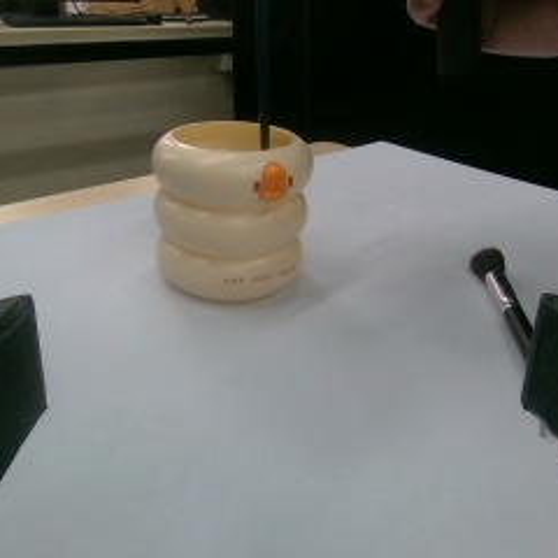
Operator: Quick check: the cup wider than 20 centimetres? (yes/no)
Robot: No
Operator: How much distance separates the camera from the cup? Report lengths in cm. Just the number.
Robot: 29.5
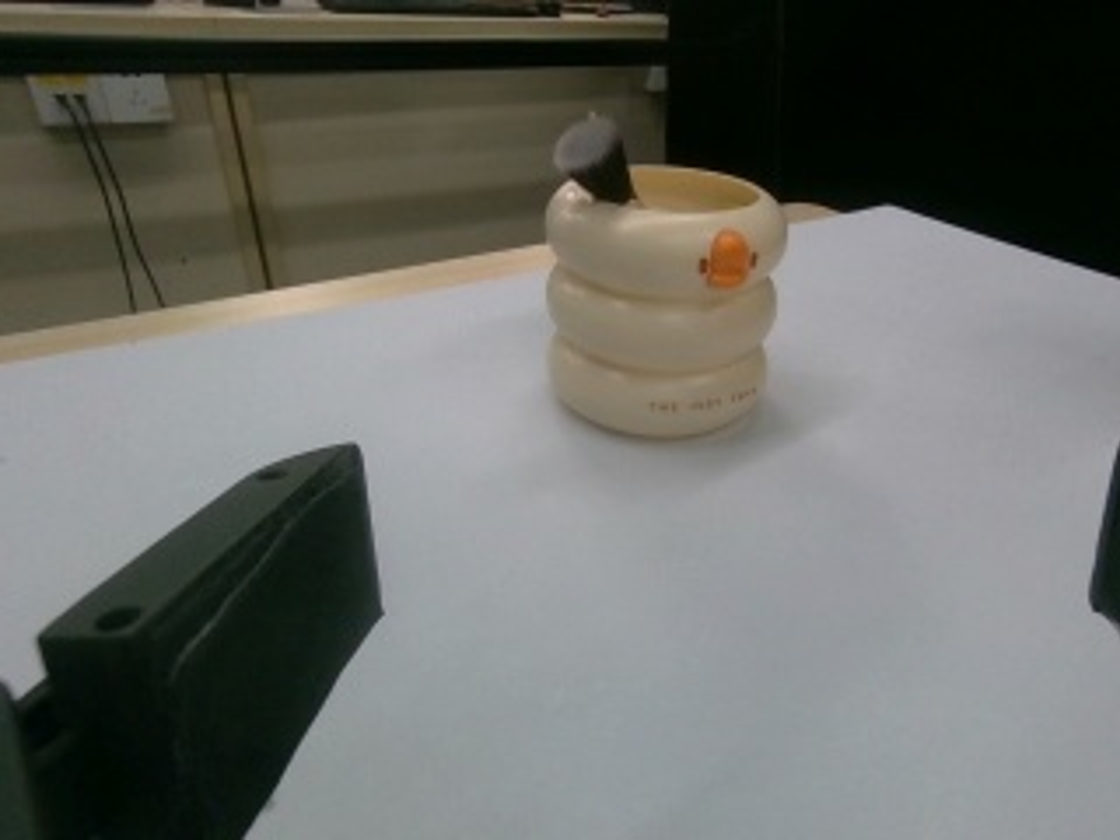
Operator: How much distance separates the camera from the brush at 589,148? Report lengths in cm. Just the number.
Robot: 28.4
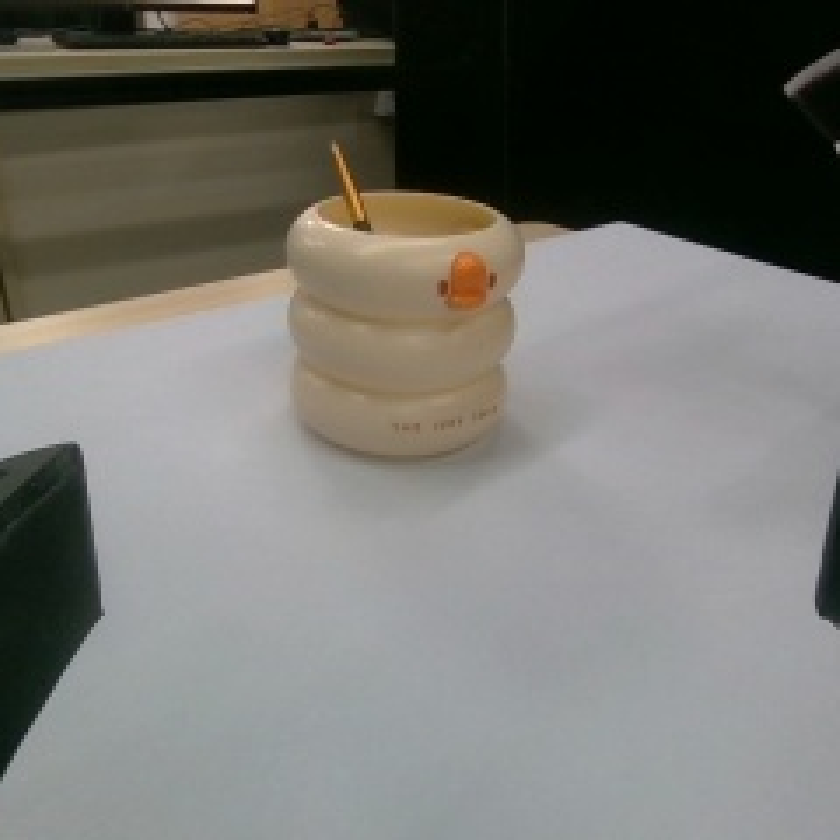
Operator: How much distance separates the camera from the black makeup brush at 824,89? Report lengths in cm. Just the number.
Robot: 29.3
